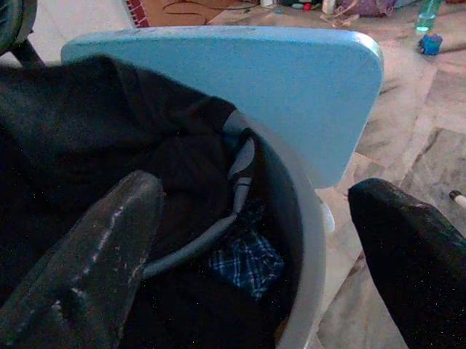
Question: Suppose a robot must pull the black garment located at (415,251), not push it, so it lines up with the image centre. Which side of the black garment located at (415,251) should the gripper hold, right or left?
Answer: Left

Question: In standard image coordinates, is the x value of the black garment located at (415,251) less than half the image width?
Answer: No

